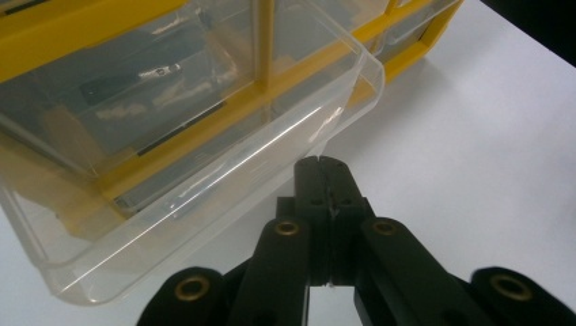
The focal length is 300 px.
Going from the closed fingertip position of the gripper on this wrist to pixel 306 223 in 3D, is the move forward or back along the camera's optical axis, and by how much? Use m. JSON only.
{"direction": "back", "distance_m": 0.037}

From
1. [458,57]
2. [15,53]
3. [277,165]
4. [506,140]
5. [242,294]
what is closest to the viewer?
[242,294]

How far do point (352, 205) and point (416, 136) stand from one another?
28.6 centimetres

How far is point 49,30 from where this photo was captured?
0.083 metres

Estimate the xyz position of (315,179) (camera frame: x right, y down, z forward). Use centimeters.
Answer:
(0.9, 0.6, 9.7)

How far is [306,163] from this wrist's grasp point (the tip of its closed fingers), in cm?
1.0

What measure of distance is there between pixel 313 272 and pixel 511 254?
0.308 meters

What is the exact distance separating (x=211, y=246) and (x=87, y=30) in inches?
8.34

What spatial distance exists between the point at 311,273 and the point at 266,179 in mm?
75

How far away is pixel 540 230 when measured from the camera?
305 mm

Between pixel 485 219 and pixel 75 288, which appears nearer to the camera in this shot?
pixel 75 288

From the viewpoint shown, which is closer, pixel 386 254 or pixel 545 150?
pixel 386 254

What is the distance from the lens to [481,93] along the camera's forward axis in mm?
367

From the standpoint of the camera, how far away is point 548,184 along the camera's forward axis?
1.072ft

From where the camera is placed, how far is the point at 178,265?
0.256 meters

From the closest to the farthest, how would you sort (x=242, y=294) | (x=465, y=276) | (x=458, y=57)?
(x=242, y=294), (x=465, y=276), (x=458, y=57)

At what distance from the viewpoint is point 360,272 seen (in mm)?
76

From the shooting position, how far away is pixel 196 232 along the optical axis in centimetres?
13.2

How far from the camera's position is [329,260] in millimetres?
83

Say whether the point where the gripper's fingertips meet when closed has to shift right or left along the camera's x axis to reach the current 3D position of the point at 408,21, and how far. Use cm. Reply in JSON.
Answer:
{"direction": "right", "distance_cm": 9.5}

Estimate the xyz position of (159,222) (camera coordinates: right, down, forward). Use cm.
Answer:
(-4.8, 2.2, 10.9)

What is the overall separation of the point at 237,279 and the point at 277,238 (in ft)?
0.043

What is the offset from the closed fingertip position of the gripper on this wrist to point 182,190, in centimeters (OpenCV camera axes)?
(-5.2, 0.4, 0.4)

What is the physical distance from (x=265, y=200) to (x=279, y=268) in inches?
8.93

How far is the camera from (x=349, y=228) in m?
0.081

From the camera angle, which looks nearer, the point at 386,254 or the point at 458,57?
the point at 386,254

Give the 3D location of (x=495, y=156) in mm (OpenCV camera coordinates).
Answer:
(236, -7, 334)
